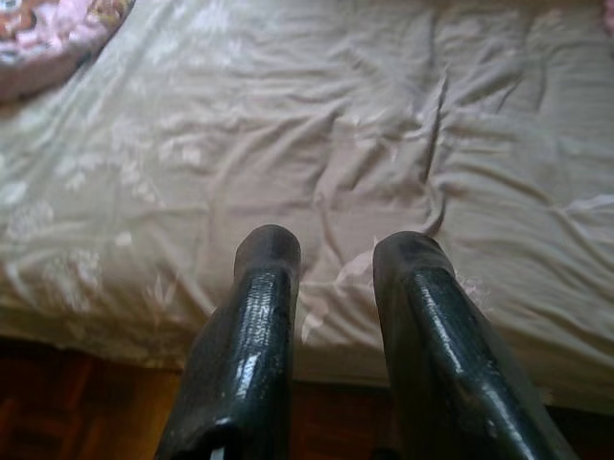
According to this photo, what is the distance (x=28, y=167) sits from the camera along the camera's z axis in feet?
1.875

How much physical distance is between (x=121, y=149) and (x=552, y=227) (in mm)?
578

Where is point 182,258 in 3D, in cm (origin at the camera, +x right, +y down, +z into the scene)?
(-15.3, 3.6, 47.2)

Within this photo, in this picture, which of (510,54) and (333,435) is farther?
(333,435)

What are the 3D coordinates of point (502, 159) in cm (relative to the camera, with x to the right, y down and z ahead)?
(24.3, -8.6, 47.4)

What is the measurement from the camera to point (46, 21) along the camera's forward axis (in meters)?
0.707

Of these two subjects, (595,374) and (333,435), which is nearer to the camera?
(595,374)

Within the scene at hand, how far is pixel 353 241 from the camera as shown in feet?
1.478

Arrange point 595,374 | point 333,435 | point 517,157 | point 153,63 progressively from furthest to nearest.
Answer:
point 333,435, point 153,63, point 517,157, point 595,374

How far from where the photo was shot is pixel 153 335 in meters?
0.512

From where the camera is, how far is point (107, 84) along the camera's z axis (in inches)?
25.08

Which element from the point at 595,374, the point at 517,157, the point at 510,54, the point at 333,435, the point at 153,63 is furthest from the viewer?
the point at 333,435

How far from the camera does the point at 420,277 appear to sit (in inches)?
2.79

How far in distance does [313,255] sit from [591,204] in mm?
320

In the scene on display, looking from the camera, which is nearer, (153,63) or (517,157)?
(517,157)

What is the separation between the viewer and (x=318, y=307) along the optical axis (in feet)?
1.409

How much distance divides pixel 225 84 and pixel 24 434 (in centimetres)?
84.3

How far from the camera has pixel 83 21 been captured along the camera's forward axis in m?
0.683

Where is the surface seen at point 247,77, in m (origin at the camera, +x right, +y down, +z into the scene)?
(-0.095, -0.240, 0.606)

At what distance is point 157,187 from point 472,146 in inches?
16.60

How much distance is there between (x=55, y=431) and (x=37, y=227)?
546mm

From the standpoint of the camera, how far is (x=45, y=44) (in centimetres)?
64.5

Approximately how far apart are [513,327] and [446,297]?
1.258ft
